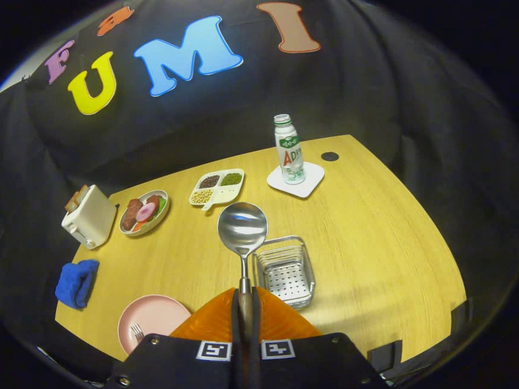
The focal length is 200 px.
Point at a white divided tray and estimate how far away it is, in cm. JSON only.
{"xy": [216, 189], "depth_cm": 57.3}
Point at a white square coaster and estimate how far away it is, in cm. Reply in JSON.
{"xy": [308, 183], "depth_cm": 47.2}
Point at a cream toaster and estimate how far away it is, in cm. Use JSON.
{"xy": [88, 217], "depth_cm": 49.5}
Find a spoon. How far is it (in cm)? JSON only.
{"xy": [243, 229], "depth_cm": 15.4}
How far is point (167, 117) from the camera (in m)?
0.62
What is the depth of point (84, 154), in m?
0.70
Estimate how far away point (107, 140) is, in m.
0.67
